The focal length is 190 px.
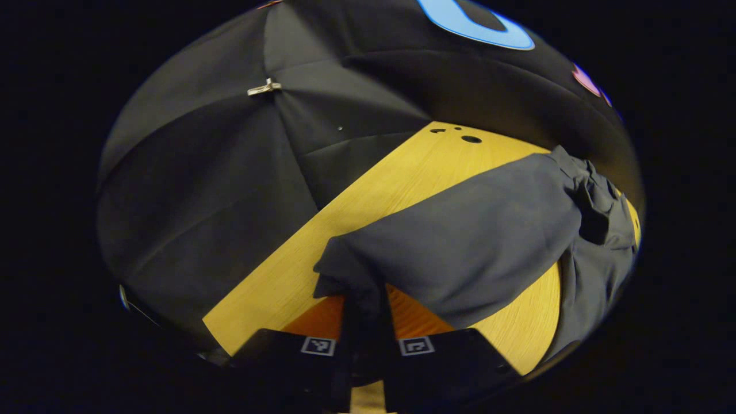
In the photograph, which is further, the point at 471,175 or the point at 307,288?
the point at 471,175

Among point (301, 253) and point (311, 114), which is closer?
point (301, 253)

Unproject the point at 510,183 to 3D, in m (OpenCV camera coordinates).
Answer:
(0.231, -0.050, 0.228)

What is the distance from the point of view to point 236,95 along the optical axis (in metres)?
0.314

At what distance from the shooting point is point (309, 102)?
1.495 feet

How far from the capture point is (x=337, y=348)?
0.061 metres

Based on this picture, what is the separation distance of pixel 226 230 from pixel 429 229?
0.558m

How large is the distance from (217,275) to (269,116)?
610 millimetres

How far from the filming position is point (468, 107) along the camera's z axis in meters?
0.399

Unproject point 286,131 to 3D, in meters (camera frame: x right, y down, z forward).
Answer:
(-0.247, -0.275, 0.479)

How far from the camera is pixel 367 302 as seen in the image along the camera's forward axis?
0.119 metres

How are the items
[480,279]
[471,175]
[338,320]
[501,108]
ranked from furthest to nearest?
[501,108], [471,175], [480,279], [338,320]

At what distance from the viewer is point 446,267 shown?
0.483ft

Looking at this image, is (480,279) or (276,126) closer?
(480,279)

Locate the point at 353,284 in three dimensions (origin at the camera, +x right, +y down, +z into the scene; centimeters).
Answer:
(-1.1, 6.8, 13.7)

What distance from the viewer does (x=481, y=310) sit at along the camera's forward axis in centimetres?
10.4

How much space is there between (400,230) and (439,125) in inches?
20.01

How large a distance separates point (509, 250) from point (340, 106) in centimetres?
59.0

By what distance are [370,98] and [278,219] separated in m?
0.539

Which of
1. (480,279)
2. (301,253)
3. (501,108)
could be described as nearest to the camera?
(480,279)

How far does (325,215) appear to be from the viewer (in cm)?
24.6

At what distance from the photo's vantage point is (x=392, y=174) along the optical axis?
12.17 inches

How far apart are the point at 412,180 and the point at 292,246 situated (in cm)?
20.8
